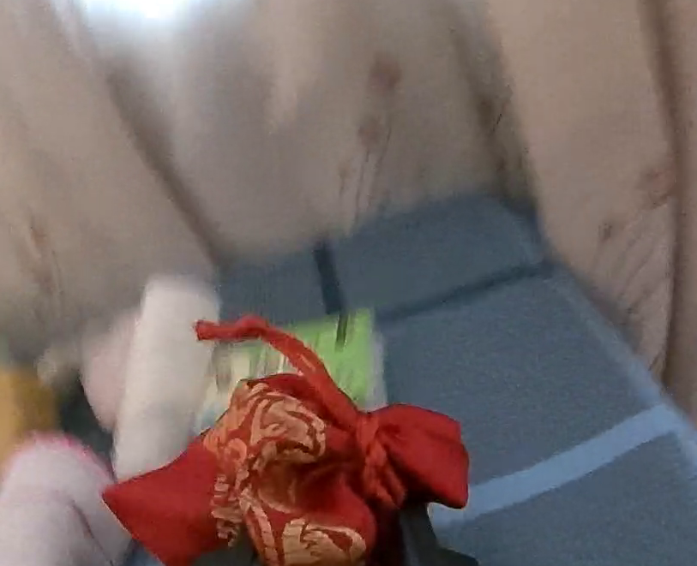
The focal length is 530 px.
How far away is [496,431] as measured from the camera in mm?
164

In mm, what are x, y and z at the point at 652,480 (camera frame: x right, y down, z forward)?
(90, 54, 128)

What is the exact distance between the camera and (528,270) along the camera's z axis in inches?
9.26

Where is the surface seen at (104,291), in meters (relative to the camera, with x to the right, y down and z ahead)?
(-0.166, 0.001, 0.334)

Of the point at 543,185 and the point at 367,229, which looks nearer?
the point at 543,185

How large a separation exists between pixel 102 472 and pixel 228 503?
0.332 ft

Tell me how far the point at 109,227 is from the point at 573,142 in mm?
265

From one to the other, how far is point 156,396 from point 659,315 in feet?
0.713

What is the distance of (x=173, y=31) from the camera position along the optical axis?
10.07 inches

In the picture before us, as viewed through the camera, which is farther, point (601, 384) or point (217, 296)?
point (217, 296)

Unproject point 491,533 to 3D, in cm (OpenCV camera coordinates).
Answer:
(4.2, 7.0, 13.4)

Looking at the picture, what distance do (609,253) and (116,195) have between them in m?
0.269

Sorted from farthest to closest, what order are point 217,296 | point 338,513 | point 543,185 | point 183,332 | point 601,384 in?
point 217,296
point 543,185
point 183,332
point 601,384
point 338,513

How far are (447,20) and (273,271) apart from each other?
177mm

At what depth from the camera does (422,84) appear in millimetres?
287

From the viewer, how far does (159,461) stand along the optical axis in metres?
0.172

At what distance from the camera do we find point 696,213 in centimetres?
18.2

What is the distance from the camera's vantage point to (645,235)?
192 mm

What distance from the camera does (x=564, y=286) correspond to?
218 mm

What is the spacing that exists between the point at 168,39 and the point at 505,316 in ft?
0.735

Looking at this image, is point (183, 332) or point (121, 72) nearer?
point (183, 332)

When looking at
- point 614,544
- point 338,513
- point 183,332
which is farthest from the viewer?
point 183,332

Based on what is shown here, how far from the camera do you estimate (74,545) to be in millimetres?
141
